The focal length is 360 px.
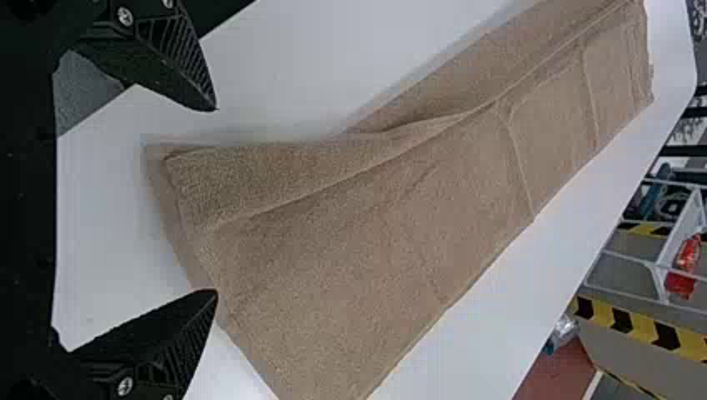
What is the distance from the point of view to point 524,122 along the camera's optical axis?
0.470 m

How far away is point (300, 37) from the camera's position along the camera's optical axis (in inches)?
12.43

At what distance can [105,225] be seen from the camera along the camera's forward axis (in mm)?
257

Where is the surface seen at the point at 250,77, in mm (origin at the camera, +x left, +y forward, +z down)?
(89, 297, -100)

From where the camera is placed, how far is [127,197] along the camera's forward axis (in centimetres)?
26.2

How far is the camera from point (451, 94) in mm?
402

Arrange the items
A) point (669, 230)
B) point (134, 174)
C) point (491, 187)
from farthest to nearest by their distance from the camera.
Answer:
point (669, 230) → point (491, 187) → point (134, 174)

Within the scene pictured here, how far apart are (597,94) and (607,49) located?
7.0cm

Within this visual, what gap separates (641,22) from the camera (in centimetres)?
59.9

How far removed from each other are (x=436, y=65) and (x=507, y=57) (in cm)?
11.4

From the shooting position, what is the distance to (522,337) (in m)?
0.529

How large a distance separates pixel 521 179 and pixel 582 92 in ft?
0.601

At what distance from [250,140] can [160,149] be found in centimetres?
6.8

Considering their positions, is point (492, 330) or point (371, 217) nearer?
point (371, 217)

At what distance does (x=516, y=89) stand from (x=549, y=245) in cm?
24.3

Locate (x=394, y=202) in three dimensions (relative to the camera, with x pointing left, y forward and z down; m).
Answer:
(-0.037, 0.378, 0.004)

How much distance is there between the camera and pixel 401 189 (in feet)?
1.249

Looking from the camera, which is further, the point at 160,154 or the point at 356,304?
the point at 356,304

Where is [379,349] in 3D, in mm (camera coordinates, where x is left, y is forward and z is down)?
(-22, 386, 161)

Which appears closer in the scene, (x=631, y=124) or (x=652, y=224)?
(x=631, y=124)

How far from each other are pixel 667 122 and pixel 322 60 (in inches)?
29.93

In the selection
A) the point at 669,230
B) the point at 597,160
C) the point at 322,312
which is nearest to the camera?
the point at 322,312

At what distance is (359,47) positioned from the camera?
34.6cm
